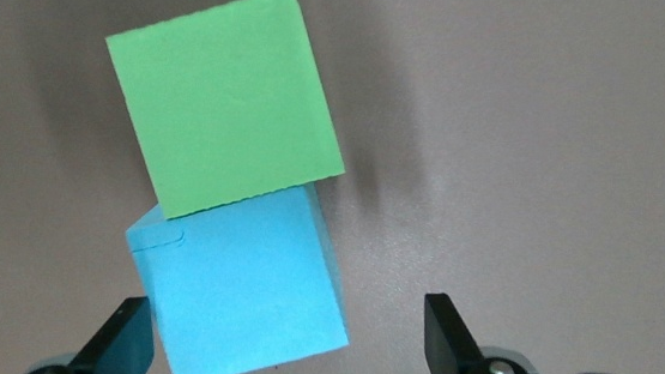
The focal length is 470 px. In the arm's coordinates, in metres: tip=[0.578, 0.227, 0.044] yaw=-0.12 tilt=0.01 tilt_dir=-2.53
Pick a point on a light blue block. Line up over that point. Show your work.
Light blue block: at (243, 293)
Spot straight below the gripper: (289, 301)
Error right in the image ≈ -0.013 m
Error up in the image ≈ 0.010 m
Image right, in the arm's axes = (cos(yaw), sin(yaw)) = (cos(-0.12), sin(-0.12)) = (0.993, -0.120)
Image up, in the arm's axes = (-sin(yaw), cos(yaw)) = (0.120, 0.993)
Move = error right * image right + error up * image up = -0.013 * (0.993, -0.120) + 0.010 * (0.120, 0.993) = (-0.012, 0.011) m
New position = tip + move = (0.578, 0.227) + (-0.012, 0.011) = (0.566, 0.238) m
Distance to move = sqrt((-0.012)^2 + 0.011^2) = 0.016 m
Lined up before moving (within 0.02 m)? 0.016 < 0.02, so yes
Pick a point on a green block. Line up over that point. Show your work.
Green block: at (221, 100)
Spot straight below the gripper: (289, 301)
Error right in the image ≈ -0.018 m
Error up in the image ≈ 0.072 m
Image right, in the arm's axes = (cos(yaw), sin(yaw)) = (cos(-0.12), sin(-0.12)) = (0.993, -0.120)
Image up, in the arm's axes = (-sin(yaw), cos(yaw)) = (0.120, 0.993)
Move = error right * image right + error up * image up = -0.018 * (0.993, -0.120) + 0.072 * (0.120, 0.993) = (-0.009, 0.074) m
New position = tip + move = (0.578, 0.227) + (-0.009, 0.074) = (0.569, 0.301) m
Distance to move = sqrt((-0.009)^2 + 0.074^2) = 0.075 m
Lined up before moving (within 0.02 m)? 0.075 >= 0.02, so no
